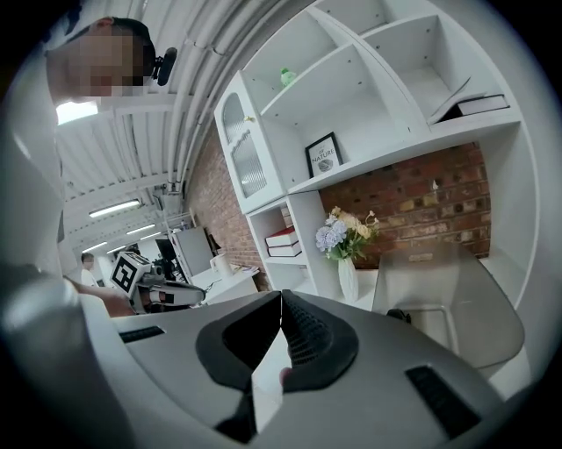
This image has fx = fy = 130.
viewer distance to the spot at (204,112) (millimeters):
1037
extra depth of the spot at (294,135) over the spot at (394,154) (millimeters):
305
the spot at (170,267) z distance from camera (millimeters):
3120
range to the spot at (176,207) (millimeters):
3487
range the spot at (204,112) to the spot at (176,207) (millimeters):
3539
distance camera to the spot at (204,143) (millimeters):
1504
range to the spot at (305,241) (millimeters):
464
